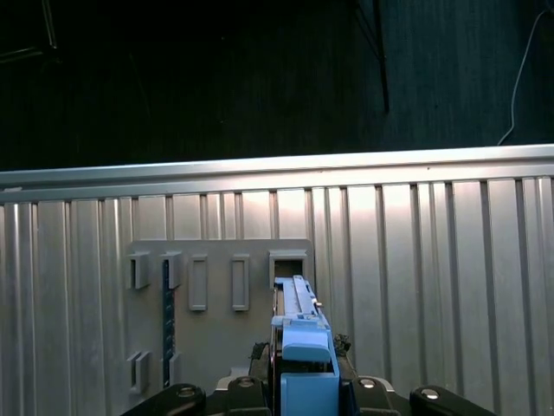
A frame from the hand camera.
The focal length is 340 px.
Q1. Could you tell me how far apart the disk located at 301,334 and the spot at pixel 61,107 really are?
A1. 140.5 centimetres

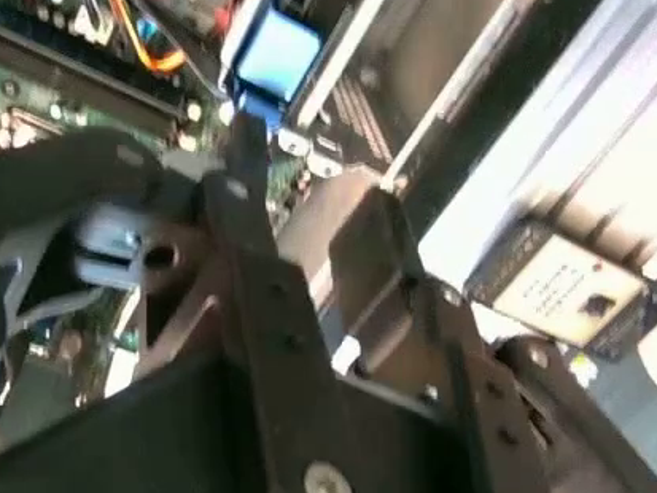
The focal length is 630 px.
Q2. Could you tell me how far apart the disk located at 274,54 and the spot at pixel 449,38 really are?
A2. 11.9 centimetres

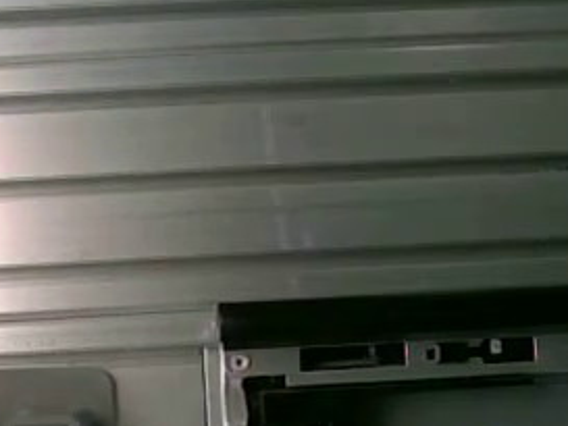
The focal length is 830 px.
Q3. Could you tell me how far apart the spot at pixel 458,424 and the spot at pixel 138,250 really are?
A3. 19.5 centimetres

